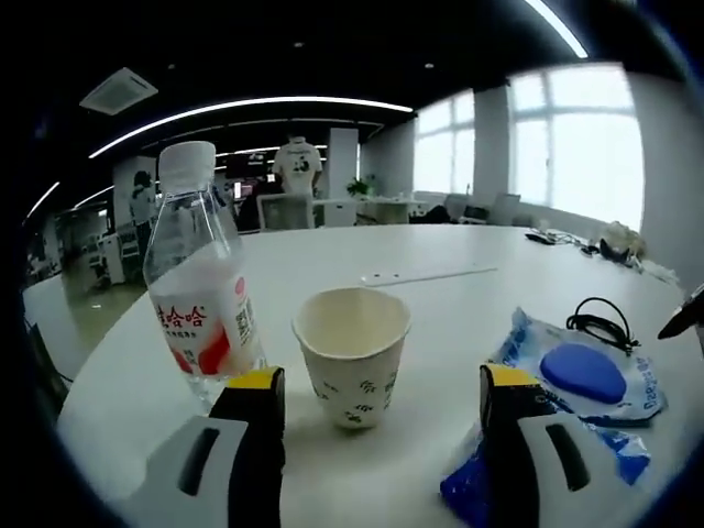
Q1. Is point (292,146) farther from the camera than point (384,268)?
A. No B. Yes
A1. B. Yes

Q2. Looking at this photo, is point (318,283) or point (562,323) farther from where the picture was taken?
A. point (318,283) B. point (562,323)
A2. A. point (318,283)

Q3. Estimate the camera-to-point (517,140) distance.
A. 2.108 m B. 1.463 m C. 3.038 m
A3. A. 2.108 m

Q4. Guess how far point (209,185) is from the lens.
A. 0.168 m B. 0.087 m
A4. B. 0.087 m

